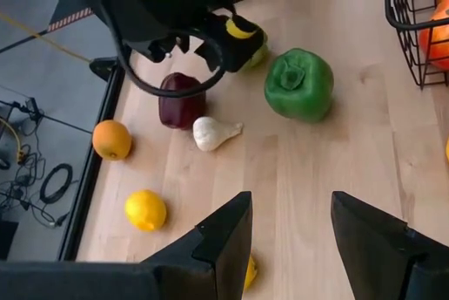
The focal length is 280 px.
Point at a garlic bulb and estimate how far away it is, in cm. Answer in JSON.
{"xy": [213, 132], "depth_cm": 38.6}
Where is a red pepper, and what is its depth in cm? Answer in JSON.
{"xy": [180, 110], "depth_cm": 41.1}
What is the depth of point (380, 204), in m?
0.301
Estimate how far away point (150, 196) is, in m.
0.391
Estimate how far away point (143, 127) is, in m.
0.503
